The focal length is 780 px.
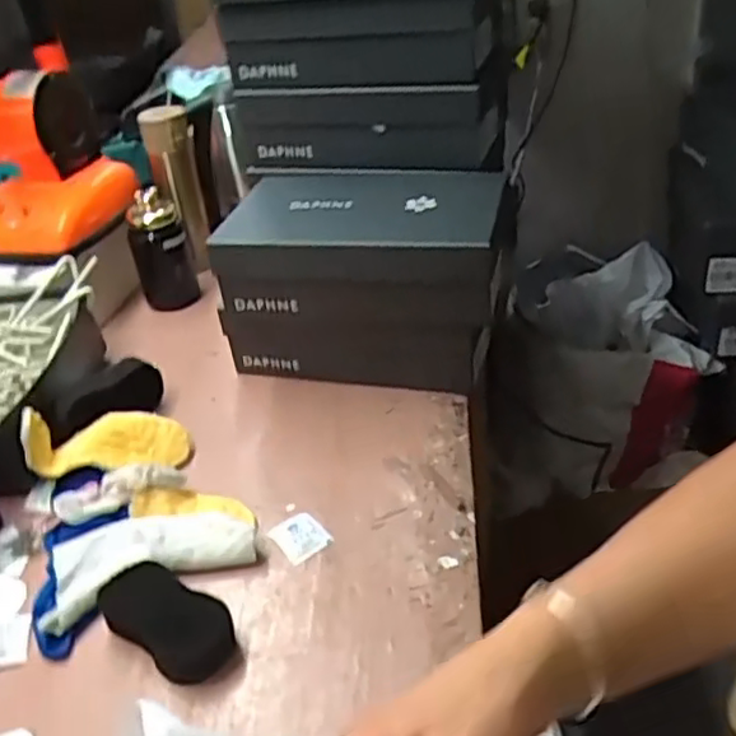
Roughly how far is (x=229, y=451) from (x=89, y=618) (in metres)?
0.246

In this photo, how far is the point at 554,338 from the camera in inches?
41.84

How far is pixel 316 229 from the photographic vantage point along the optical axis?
82.0cm

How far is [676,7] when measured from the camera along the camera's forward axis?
1161 millimetres

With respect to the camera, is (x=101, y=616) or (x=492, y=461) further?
(x=492, y=461)

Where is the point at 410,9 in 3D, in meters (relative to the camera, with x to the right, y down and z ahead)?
(0.043, -0.358, 0.775)

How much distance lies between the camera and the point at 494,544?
3.551ft

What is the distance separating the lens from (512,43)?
3.327 feet

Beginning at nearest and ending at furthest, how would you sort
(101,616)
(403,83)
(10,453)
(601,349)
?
(101,616) < (10,453) < (403,83) < (601,349)

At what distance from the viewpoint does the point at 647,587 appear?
380 millimetres

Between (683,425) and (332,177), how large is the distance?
609mm

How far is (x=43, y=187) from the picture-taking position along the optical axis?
0.995m

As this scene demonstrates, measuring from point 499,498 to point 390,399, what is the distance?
0.301 metres

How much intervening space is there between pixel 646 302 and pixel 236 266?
564 mm

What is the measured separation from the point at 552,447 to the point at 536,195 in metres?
0.408

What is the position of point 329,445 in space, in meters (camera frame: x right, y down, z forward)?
(-0.041, 0.081, 0.812)

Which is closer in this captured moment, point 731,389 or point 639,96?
point 731,389

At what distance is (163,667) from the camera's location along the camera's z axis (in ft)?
2.026

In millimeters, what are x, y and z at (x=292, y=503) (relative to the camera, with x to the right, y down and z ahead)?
(-73, 131, 747)

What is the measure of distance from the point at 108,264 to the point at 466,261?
0.582 m

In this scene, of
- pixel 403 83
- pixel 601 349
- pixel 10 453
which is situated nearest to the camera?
pixel 10 453

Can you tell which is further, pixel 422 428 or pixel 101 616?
pixel 422 428

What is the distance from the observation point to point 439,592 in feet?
2.123
